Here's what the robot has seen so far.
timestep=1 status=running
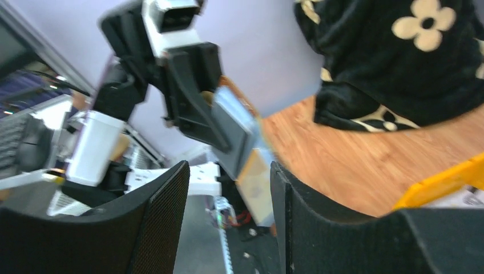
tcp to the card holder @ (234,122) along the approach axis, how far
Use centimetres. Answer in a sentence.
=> I'd say 8.7 cm.
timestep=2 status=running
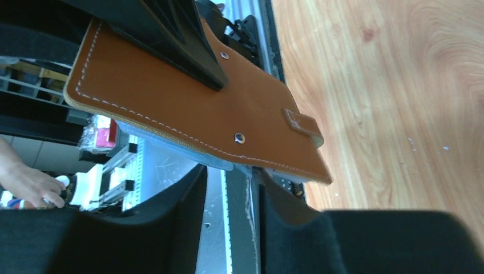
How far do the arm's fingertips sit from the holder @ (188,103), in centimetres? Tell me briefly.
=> My estimate: 5.3 cm.
